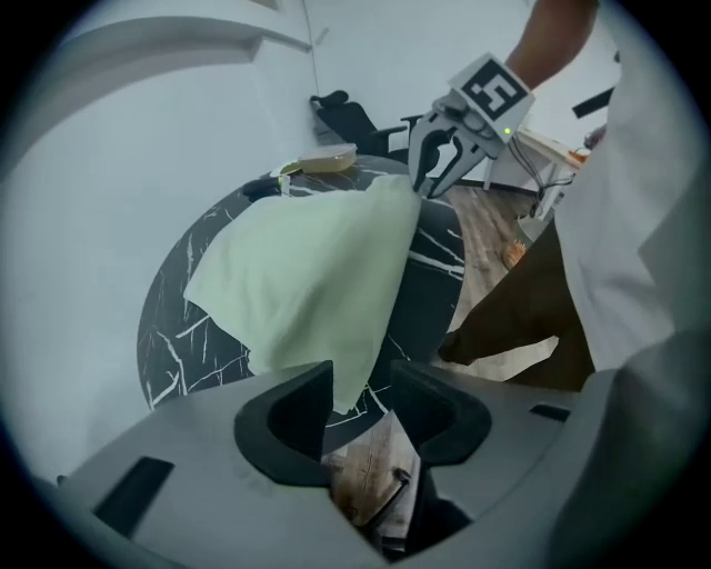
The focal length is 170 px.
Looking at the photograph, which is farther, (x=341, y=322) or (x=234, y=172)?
(x=234, y=172)

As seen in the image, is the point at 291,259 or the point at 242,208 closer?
the point at 291,259

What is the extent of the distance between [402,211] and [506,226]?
1.583m

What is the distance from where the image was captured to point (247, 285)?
215 mm

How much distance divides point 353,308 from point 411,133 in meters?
0.244

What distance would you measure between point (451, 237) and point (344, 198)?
194mm

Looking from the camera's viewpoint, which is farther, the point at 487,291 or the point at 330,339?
the point at 487,291

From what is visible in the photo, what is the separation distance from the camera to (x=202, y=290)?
230 mm

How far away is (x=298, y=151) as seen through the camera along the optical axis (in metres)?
0.994

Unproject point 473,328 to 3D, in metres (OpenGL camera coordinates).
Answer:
(0.324, -0.129, -0.411)

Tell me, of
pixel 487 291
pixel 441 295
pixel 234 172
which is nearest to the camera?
pixel 441 295

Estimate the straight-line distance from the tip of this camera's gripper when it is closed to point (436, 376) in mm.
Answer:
51

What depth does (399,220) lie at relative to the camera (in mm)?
205

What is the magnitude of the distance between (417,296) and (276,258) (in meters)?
0.200

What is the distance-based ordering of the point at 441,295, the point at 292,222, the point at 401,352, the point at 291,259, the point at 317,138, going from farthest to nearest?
the point at 317,138, the point at 292,222, the point at 291,259, the point at 441,295, the point at 401,352

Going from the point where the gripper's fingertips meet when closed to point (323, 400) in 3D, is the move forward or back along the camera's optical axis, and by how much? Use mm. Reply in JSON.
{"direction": "back", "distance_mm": 33}

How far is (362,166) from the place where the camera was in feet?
1.297

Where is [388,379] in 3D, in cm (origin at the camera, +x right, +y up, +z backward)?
(2.5, -8.4, -13.2)

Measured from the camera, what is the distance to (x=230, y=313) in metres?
0.192

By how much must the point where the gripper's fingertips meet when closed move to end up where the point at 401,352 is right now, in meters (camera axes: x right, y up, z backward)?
(0.031, -0.010, -0.033)

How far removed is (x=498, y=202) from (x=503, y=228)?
449mm

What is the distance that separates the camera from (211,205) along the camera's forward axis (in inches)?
20.58

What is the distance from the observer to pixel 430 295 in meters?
0.170

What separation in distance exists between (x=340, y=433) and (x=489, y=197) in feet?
7.031

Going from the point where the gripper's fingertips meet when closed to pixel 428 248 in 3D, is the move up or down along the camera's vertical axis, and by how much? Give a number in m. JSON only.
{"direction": "up", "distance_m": 0.098}

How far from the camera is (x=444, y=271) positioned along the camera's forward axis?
0.599 feet

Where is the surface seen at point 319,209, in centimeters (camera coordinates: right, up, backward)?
(-7.1, 13.1, -28.2)
